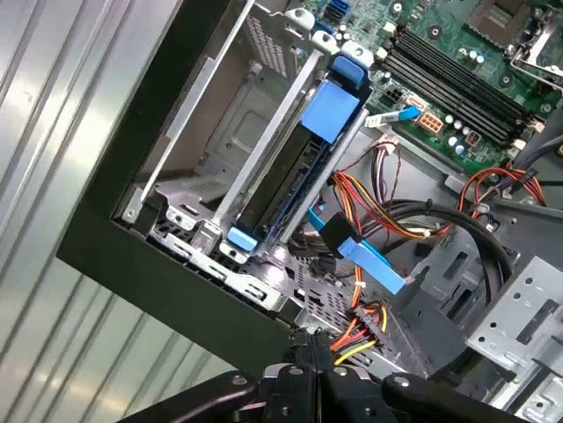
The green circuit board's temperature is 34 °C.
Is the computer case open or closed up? The computer case is open, with its insides exposed.
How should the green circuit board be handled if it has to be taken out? Cut the power, ground yourself against static, and hold the board by its edges.
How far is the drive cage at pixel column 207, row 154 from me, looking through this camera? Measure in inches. Around 13.3 inches.
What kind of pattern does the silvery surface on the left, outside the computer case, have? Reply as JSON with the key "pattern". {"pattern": "parallel ridges"}
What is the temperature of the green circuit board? The green circuit board is at 34 °C.
